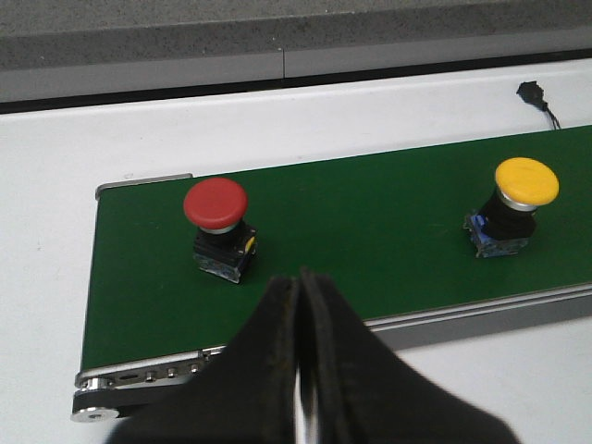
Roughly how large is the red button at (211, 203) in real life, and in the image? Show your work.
Real size ≈ 3.9 cm
Endpoints: (183, 203), (247, 203)
Apparent size = 247 - 183 = 64 px
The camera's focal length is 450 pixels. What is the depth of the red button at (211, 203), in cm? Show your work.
Distance = focal length * real size / apparent size = 450 * 3.9 / 64 = 27.4 cm
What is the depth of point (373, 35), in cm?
50.8
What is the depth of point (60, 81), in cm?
50.9
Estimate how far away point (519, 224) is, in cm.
30.6
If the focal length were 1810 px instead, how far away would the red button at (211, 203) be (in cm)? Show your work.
Distance = focal length * real size / apparent size = 1810 * 3.9 / 64 = 110.3 cm
